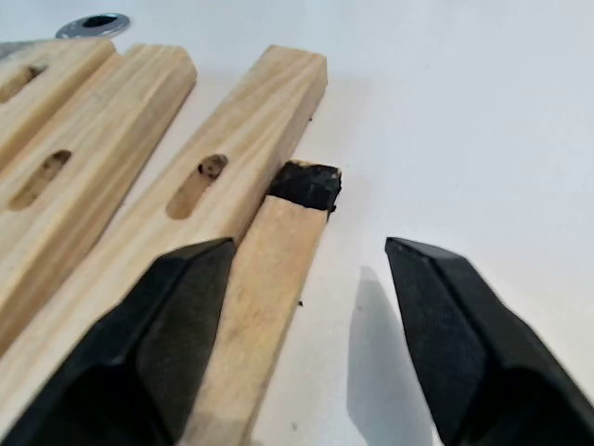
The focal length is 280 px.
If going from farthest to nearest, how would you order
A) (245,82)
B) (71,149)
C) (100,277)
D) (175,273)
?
(245,82) > (71,149) > (100,277) > (175,273)

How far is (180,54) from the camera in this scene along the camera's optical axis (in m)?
0.159

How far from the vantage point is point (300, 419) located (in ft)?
0.254

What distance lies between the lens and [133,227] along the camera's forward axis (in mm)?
101

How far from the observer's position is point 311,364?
8.5 cm

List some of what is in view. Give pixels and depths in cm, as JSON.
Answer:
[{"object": "outer leg", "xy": [237, 158], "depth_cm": 11.7}, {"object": "thin crossbar", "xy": [274, 269], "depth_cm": 9.9}]

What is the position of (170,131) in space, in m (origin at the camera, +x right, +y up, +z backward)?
(-0.069, 0.056, -0.149)

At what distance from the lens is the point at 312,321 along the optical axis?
0.304ft

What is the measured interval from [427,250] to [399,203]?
45 mm

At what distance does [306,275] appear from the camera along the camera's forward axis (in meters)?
0.100

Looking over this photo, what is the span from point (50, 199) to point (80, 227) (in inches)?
0.54

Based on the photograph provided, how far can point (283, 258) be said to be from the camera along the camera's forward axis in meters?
0.101

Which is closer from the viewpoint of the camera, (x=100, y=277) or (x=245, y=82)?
(x=100, y=277)

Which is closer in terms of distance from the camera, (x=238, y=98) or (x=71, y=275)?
(x=71, y=275)

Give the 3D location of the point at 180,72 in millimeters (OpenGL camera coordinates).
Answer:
(-67, 92, -157)

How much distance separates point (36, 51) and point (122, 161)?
0.108 meters

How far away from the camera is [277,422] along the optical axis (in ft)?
0.250

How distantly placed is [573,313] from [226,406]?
113mm
